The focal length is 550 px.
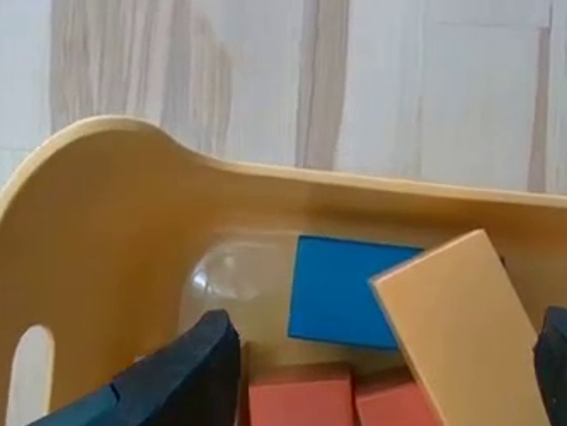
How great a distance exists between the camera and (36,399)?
0.199 m

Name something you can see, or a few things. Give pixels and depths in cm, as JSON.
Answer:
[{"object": "blue block", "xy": [356, 292], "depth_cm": 16.2}, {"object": "tan block", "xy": [470, 365], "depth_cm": 13.4}]

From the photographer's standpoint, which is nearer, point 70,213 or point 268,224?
point 70,213

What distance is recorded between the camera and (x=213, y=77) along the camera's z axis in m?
0.202

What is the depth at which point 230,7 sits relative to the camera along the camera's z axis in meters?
0.204

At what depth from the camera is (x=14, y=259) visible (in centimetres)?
12.5

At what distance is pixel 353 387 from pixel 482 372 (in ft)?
0.164

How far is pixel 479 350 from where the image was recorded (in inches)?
5.27

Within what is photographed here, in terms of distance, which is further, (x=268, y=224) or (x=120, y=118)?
(x=268, y=224)

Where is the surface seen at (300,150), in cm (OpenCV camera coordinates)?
(0.7, -2.2, 19.8)

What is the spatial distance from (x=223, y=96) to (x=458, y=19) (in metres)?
0.089

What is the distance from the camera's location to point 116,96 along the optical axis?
204mm

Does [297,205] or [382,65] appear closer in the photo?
[297,205]

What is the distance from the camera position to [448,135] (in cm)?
19.4

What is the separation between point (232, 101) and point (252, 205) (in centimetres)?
4.3

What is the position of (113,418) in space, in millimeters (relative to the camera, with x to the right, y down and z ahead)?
(-20, 24, 65)

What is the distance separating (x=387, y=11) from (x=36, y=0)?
0.125m

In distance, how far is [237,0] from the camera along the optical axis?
0.668 feet
